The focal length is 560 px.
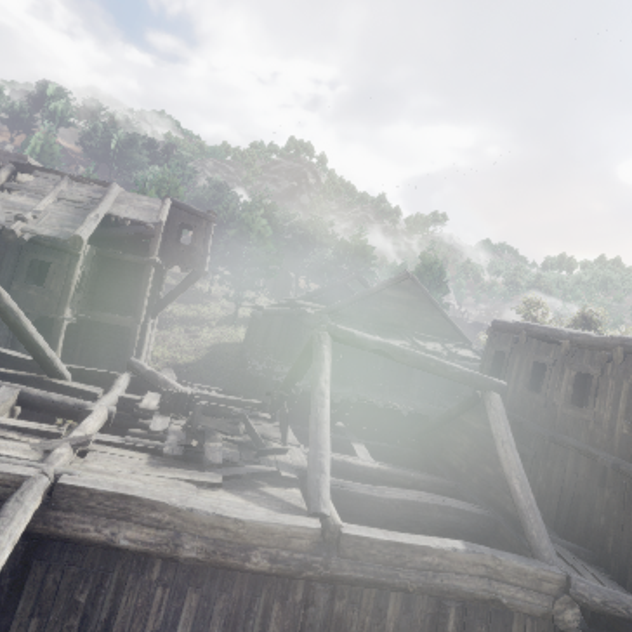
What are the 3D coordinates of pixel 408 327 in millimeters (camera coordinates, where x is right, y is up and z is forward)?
(4993, -483, 29688)

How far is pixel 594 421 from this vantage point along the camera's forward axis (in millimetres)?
14459

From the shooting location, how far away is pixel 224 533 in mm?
9660

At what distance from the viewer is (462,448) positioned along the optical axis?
15486 mm

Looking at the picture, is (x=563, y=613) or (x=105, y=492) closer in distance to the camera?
(x=105, y=492)

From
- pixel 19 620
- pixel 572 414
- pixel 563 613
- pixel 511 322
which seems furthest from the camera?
pixel 511 322

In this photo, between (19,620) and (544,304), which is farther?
(544,304)

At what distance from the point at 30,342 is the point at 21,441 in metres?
4.33

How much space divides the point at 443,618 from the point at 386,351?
20.3 feet

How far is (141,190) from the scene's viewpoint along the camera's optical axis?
34.3m

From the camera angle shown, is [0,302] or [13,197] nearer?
[0,302]

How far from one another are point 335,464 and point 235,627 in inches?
205

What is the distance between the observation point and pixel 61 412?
13704 millimetres

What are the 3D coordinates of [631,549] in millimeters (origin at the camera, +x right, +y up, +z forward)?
(6994, -5087, 12735)

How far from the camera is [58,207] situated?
2320cm

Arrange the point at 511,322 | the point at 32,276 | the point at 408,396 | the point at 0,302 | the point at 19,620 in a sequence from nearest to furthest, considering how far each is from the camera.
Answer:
the point at 19,620 → the point at 0,302 → the point at 511,322 → the point at 408,396 → the point at 32,276

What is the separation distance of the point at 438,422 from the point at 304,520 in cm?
793

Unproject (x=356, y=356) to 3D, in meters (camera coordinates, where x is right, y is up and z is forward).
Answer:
(2.13, -1.95, 28.77)

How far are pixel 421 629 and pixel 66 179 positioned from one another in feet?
76.4

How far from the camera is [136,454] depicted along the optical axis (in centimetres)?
1161

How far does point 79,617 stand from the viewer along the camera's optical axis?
9256 mm

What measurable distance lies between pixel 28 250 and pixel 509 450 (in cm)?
1843

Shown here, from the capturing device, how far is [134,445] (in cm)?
1177
